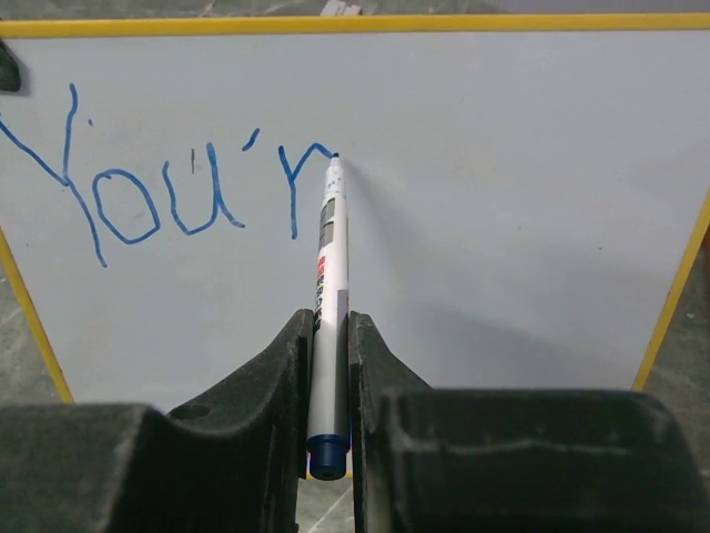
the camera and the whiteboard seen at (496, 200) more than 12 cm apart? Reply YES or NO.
YES
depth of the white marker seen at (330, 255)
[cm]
Estimated at 15.8 cm.
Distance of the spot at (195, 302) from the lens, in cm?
The spot at (195, 302) sits about 25.2 cm away.
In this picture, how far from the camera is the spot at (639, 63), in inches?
Somewhere near 7.5 in.
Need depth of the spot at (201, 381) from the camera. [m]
The depth is 0.281 m.
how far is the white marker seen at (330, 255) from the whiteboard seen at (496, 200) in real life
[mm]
They're about 100 mm apart.
